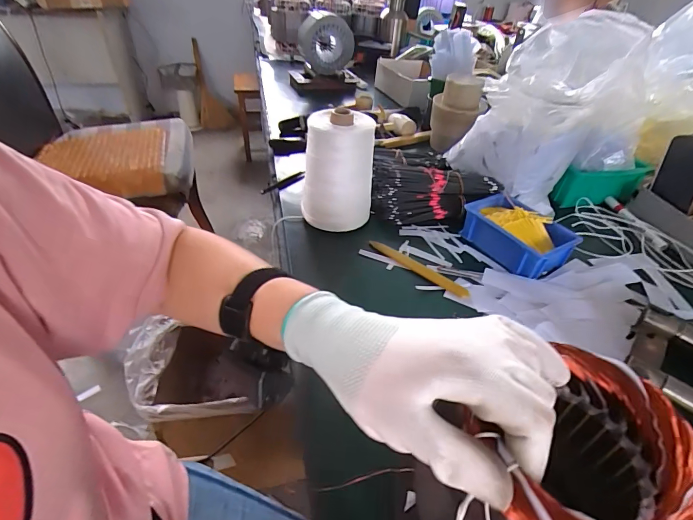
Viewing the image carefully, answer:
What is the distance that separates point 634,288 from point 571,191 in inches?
8.83

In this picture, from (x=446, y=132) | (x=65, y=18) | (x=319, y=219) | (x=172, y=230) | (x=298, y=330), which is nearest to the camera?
(x=298, y=330)

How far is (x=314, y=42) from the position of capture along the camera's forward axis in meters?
1.104

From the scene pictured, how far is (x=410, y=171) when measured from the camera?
650 mm

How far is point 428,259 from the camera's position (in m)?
0.567

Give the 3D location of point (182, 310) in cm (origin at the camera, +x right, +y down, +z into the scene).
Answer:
(-15.0, 4.7, 33.9)

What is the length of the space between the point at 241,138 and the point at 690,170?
258.8 cm

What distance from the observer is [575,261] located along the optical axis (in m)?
0.577

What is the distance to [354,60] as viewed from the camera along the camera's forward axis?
1.436m

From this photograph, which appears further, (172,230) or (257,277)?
(172,230)

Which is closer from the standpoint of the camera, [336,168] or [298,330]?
[298,330]

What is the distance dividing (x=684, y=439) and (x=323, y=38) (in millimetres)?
1225

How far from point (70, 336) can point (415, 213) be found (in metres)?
0.504

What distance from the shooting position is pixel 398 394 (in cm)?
19.7

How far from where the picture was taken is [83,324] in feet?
0.860

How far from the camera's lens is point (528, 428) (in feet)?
0.579

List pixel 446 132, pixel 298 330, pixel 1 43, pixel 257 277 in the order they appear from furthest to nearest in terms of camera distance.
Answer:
pixel 1 43, pixel 446 132, pixel 257 277, pixel 298 330

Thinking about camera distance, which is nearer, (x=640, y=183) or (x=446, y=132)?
(x=640, y=183)

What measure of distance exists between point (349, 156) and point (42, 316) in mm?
394

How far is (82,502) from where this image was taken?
229 millimetres

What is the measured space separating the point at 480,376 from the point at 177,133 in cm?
136.3

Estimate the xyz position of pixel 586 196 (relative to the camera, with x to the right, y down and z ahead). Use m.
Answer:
(0.454, -0.120, 0.701)

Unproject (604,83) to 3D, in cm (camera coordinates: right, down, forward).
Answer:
(38.5, -26.4, 55.4)
